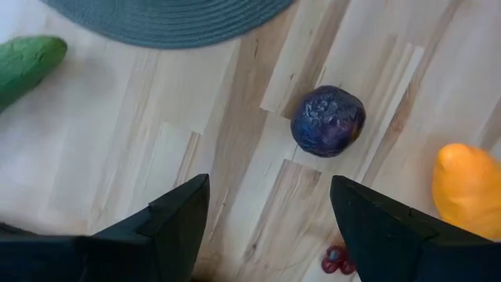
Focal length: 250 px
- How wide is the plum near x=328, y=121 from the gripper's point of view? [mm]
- Close to 56 millimeters.
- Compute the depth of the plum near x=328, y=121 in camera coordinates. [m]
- 0.21 meters, roughly.
